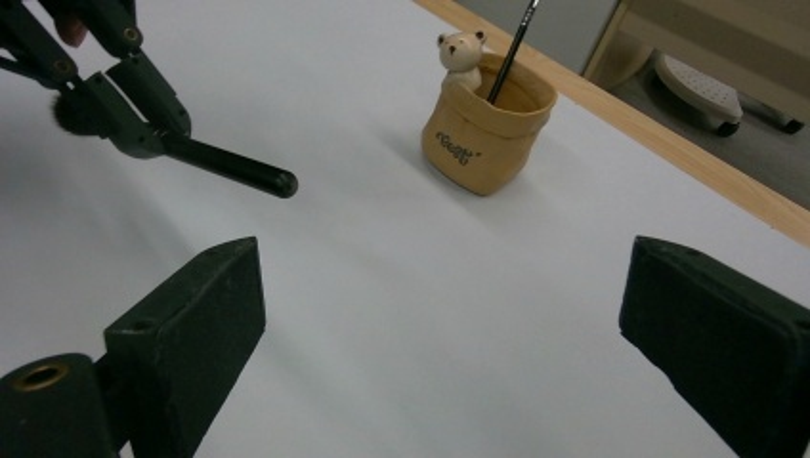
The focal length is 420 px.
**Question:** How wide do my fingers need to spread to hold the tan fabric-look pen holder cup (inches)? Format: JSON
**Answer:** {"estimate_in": 2.9}

